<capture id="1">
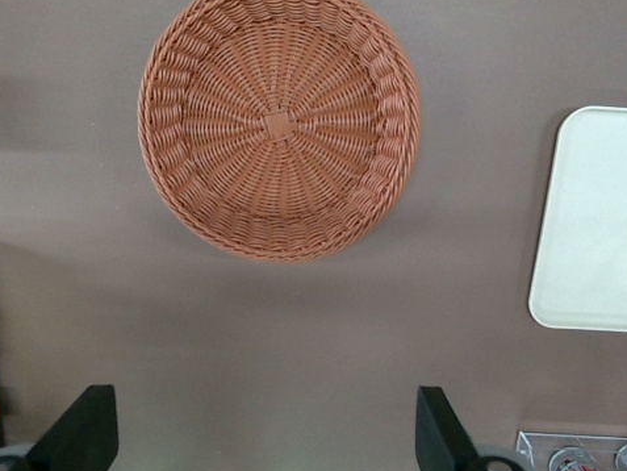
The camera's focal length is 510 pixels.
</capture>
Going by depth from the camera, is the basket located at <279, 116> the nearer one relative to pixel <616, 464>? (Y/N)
Y
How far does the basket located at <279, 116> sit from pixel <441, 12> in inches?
8.2 in
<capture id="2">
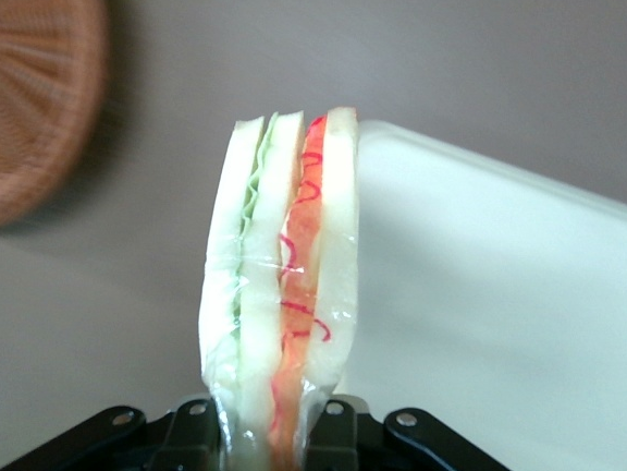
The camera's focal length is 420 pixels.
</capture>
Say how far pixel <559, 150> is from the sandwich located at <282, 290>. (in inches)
10.1 in
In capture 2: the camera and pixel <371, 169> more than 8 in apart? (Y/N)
Y
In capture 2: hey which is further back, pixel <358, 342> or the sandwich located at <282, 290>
pixel <358, 342>
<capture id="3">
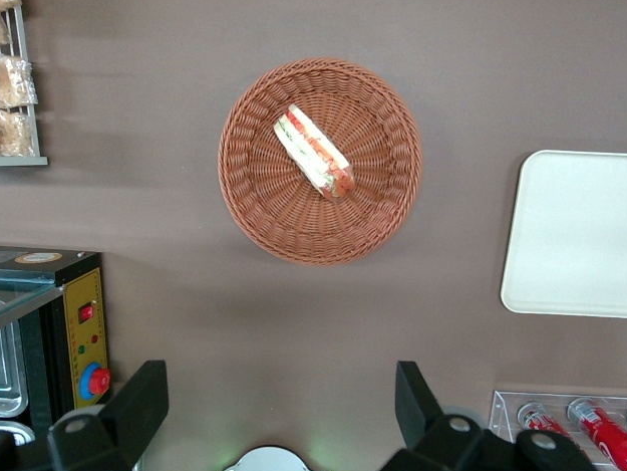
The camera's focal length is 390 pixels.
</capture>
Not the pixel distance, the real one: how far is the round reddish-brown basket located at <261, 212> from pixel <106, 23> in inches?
14.3 in
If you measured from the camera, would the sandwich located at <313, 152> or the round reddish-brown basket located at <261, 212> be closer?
the sandwich
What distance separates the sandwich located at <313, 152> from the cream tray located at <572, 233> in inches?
17.4 in
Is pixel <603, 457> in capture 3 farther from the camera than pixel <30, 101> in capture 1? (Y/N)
Y
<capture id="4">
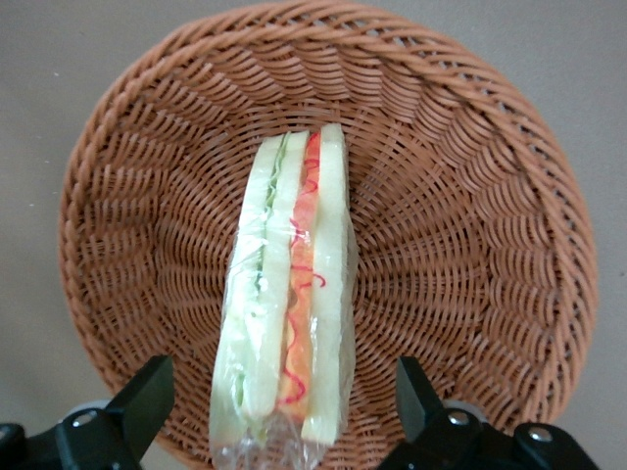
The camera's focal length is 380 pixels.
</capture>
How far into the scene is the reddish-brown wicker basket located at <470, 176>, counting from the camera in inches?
8.0 in
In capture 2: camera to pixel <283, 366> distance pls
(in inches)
4.5 in
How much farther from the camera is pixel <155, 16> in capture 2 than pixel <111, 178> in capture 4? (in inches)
3.6 in
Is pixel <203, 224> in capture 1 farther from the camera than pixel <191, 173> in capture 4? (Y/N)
Y
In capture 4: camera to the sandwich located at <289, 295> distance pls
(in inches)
6.2 in
